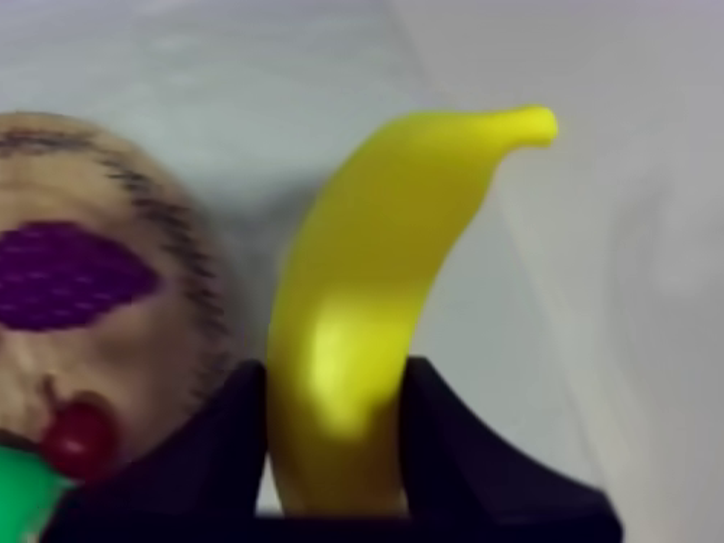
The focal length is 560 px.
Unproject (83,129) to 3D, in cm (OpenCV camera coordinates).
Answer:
(-18.1, -9.3, 32.5)

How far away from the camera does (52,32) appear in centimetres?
33.0

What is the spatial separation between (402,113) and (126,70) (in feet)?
0.683

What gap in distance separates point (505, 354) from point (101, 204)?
311 mm

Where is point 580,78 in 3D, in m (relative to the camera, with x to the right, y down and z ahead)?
(0.145, -0.128, 0.338)

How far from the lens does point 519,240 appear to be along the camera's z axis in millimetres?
438

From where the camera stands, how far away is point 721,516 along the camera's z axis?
0.343m

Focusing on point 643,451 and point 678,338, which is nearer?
point 678,338

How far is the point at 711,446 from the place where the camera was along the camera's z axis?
0.338m

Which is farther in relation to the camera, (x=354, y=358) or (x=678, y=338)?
(x=678, y=338)

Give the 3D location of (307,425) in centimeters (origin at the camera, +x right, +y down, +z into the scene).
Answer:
(-1.2, 3.4, 12.0)

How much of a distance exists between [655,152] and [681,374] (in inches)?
6.20

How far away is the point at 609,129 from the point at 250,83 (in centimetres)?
24.8

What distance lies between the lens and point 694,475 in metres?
0.359

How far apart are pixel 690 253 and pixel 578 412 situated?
0.610 ft

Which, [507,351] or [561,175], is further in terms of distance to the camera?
[507,351]

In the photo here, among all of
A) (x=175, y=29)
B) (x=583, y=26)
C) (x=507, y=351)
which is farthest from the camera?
(x=507, y=351)

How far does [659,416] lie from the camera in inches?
14.75

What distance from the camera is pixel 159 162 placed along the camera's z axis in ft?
1.142

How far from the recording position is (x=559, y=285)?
16.52 inches

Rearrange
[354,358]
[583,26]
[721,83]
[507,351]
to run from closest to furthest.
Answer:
[354,358] → [721,83] → [583,26] → [507,351]

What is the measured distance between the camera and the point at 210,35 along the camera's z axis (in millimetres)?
373

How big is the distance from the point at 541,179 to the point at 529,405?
0.177m
